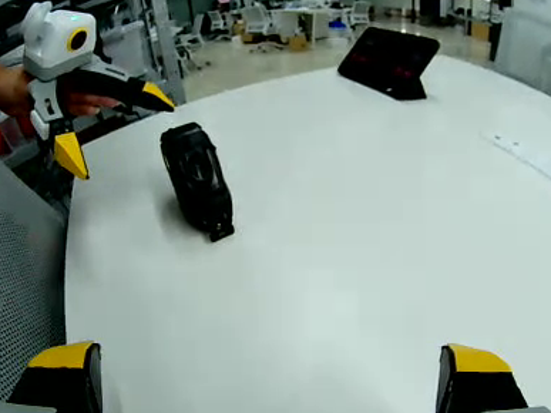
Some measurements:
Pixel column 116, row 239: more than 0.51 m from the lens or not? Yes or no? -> no
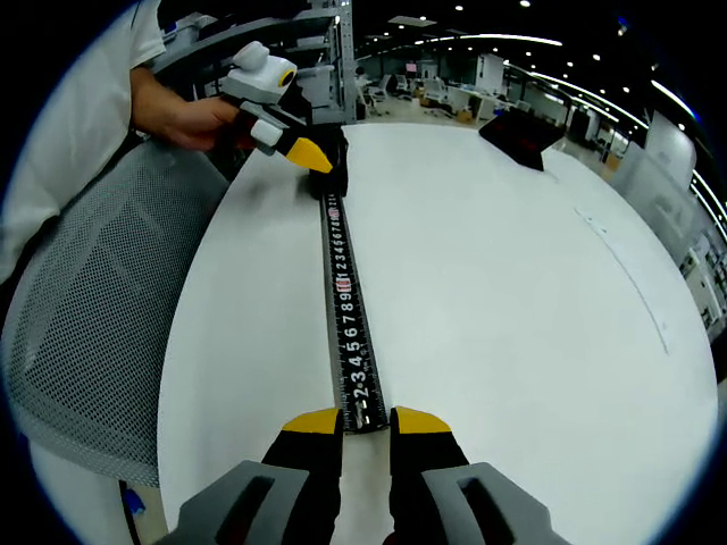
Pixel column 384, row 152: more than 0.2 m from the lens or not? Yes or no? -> yes
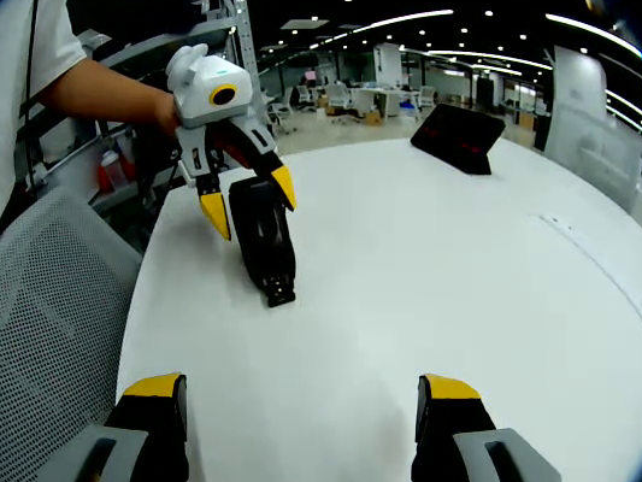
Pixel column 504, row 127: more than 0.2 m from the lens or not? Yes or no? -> yes
